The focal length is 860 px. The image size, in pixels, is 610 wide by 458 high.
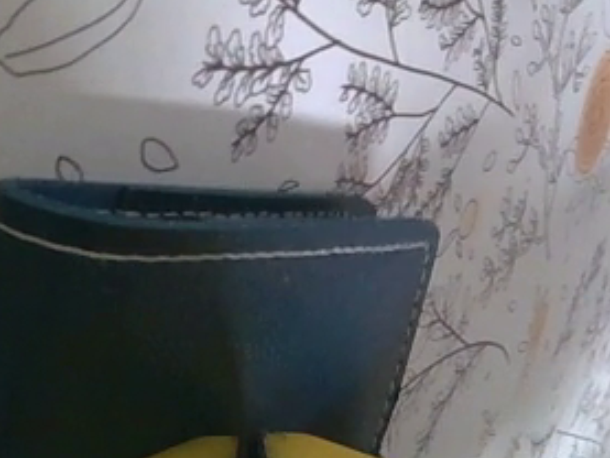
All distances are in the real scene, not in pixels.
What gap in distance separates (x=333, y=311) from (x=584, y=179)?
19.0cm

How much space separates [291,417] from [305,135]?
0.039 meters

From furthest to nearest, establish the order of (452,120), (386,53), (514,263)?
(514,263) > (452,120) > (386,53)

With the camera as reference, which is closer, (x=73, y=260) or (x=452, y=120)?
(x=73, y=260)

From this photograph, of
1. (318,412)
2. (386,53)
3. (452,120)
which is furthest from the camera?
(452,120)

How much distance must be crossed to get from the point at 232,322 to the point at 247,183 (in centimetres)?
2.7

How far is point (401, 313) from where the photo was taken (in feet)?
0.388

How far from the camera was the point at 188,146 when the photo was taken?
0.098m

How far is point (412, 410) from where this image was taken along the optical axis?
0.630 ft

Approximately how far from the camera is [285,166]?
0.118m

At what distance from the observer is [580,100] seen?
242mm

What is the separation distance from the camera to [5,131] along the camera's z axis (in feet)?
0.246

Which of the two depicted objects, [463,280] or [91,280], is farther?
[463,280]

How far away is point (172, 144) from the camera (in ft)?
0.314

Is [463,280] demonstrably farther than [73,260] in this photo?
Yes

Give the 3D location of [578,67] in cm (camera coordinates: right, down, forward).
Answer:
(7.2, -4.3, 23.0)

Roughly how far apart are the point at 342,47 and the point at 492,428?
6.46 inches

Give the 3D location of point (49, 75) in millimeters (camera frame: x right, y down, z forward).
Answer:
(-24, -14, 78)

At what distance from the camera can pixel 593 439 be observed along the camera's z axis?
0.430m

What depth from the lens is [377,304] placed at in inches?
4.42

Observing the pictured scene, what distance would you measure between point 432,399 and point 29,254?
5.72 inches

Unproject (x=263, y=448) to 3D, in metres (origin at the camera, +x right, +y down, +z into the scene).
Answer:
(-0.004, 0.021, 0.085)
